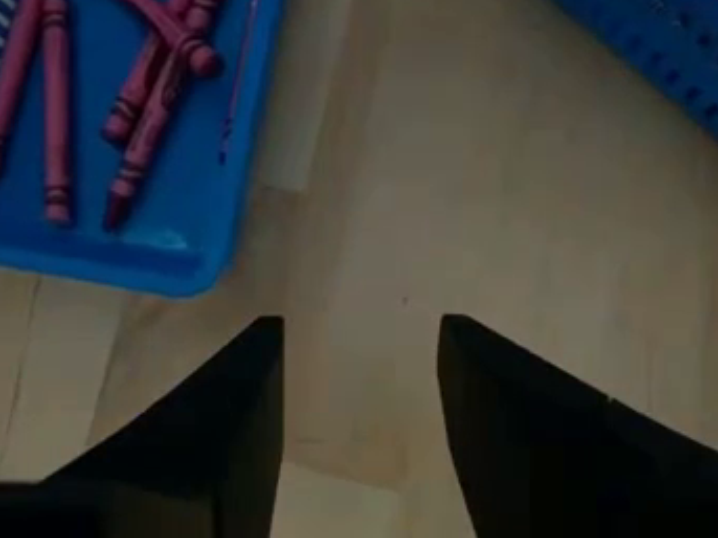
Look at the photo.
Query: If the camera were rotated 180 degrees about its viewing axis, would the pink crayon at (55, 3) appear to the left of the gripper?
Result: No
Query: Moving sideways, through which edge could the red crayon at (204, 61) leave the frame only after the longer trip: left or right?
Result: Right
Query: To spot the red crayon at (204, 61) near the beginning of an edge-to-edge sweep of the photo, should the sweep begin at the left or right edge?
Result: Left
Query: If you swept your gaze across the photo from one side edge to the other, which edge, right or left, should you start from to reach the pink crayon at (55, 3) as late as possible?
Result: Right
